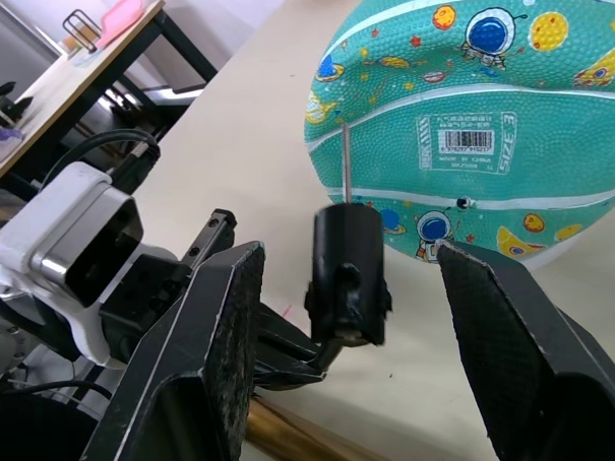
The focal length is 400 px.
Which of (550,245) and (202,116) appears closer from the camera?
(550,245)

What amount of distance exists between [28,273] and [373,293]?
0.418ft

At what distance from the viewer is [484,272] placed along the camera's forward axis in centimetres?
7.6

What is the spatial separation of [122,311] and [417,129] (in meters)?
0.177

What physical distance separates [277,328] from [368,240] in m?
0.077

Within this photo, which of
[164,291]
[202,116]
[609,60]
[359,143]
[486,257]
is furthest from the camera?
[202,116]

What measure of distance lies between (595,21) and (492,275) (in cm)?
12.9

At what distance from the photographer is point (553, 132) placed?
0.565 feet

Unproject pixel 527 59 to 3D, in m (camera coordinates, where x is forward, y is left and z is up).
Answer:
(0.157, -0.088, 0.068)

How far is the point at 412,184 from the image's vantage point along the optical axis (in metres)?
0.238

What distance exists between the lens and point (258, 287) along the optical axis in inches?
4.48

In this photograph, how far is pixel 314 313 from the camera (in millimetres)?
116

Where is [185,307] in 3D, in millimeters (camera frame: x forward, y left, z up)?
(69, 21, -13)

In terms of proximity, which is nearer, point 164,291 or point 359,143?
point 164,291

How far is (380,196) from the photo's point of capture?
24.6 cm

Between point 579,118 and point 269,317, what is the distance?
6.16 inches

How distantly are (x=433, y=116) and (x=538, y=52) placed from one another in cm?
6.1

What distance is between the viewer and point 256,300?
109 mm

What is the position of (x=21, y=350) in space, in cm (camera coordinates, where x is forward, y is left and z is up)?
(24.1, 17.3, -7.3)

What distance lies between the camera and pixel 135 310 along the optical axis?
183 mm

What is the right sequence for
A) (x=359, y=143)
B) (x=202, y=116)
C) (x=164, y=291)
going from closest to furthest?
(x=164, y=291) < (x=359, y=143) < (x=202, y=116)

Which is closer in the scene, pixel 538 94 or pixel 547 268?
pixel 538 94

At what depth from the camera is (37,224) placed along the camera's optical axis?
14.9cm
